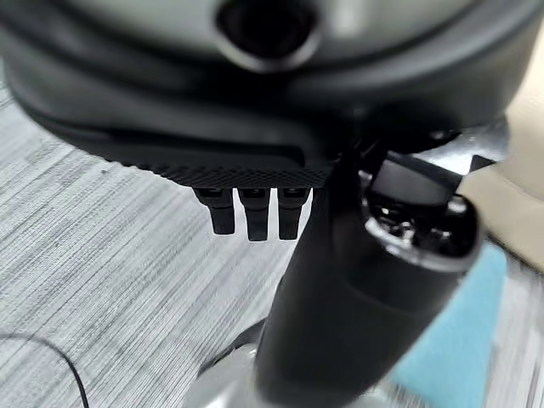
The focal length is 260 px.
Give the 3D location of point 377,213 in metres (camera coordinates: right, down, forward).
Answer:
(0.022, 0.000, 0.060)

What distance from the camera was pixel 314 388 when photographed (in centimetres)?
9.2

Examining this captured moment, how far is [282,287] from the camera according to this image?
9.3 cm

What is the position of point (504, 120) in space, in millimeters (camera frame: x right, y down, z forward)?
(52, -22, 60)

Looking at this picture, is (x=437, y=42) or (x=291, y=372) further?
(x=291, y=372)

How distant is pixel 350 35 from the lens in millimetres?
43

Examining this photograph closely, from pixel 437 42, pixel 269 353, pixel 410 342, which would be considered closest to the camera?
pixel 437 42

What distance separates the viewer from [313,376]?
0.294 feet

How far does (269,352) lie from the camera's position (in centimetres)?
10.3

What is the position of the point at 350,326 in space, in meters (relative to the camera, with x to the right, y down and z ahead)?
(0.018, 0.031, 0.070)

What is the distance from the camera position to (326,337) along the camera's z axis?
0.077m

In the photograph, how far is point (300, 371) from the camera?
0.091 metres

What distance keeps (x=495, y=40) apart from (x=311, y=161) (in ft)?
0.129

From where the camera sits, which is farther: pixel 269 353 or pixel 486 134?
pixel 269 353

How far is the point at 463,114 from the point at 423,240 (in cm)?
2.8

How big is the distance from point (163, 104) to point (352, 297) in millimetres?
60

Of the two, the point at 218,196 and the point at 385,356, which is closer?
the point at 385,356

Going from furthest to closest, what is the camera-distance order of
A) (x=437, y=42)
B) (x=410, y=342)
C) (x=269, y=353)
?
(x=269, y=353), (x=410, y=342), (x=437, y=42)

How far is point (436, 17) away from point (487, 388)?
854 mm

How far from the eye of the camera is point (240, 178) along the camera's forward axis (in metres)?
0.079

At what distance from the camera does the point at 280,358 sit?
0.314 ft

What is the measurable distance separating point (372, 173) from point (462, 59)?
0.087 feet

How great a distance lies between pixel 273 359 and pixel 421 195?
0.268 feet
